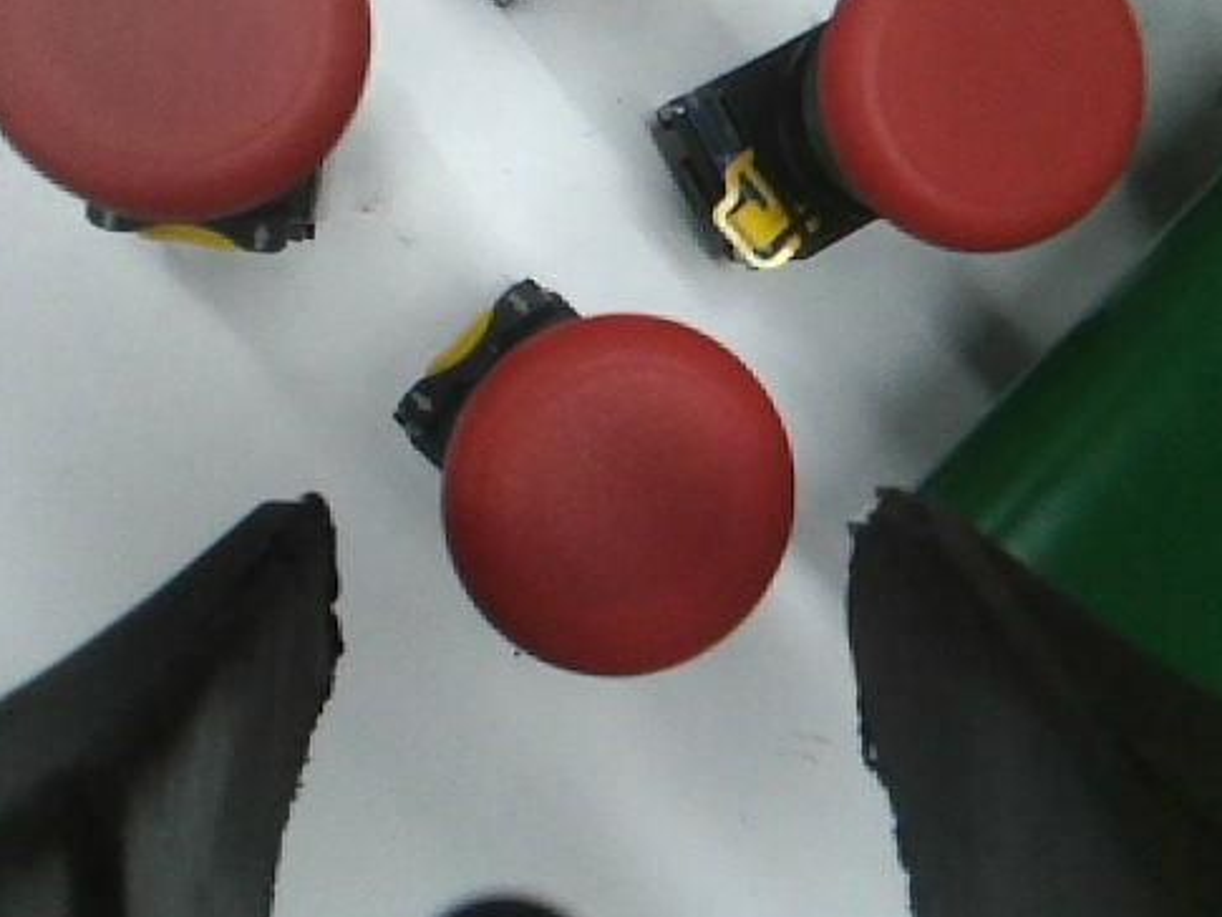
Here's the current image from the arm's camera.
(1) Let's figure out how wide the red button at (618, 489) is. I need it in millimetres.
Solution: about 37 mm
